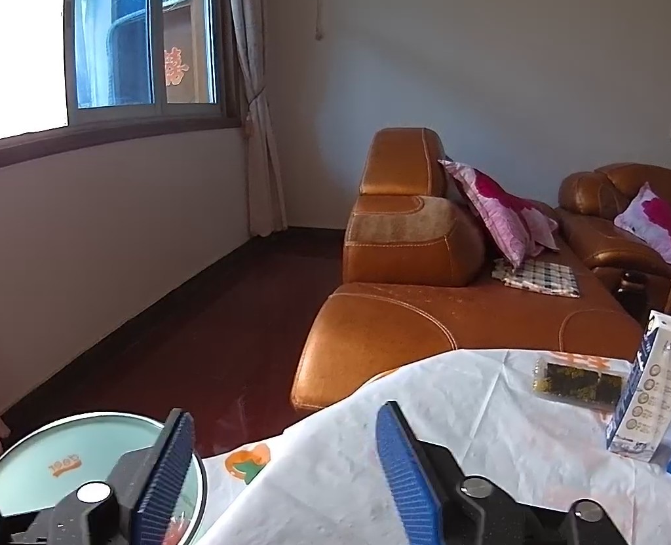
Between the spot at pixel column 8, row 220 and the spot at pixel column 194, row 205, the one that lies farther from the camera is the spot at pixel column 194, row 205.
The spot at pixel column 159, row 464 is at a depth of 0.3ft.
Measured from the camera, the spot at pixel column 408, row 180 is 4.6ft away.
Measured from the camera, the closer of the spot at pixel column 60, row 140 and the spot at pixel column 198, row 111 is the spot at pixel column 60, row 140.
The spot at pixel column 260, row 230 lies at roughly 8.6ft from the camera.
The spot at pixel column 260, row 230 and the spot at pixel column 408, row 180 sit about 4.7ft from each other.
